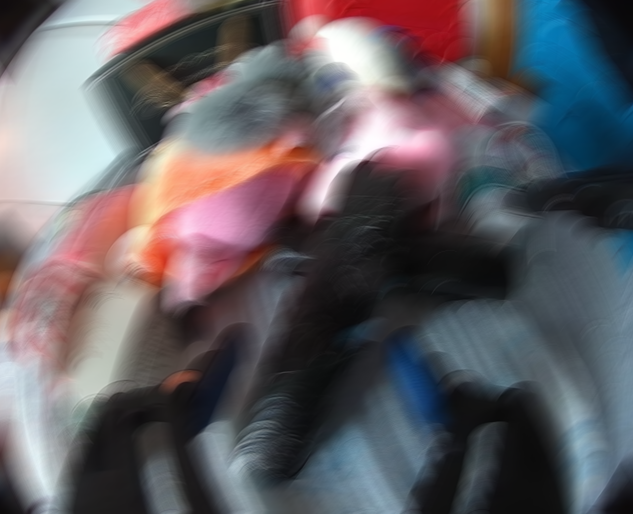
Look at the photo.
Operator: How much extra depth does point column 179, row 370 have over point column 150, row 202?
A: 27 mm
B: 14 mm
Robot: A
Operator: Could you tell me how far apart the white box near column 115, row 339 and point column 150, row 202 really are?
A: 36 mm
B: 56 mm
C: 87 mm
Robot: C
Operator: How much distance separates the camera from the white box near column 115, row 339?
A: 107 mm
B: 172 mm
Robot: A
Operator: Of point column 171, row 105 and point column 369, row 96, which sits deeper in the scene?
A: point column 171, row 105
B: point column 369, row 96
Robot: A
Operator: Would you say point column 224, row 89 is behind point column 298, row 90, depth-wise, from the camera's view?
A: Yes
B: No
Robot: B
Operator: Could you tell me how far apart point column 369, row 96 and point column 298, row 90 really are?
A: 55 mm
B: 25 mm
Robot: A
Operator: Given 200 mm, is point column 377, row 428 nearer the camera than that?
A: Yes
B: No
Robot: A
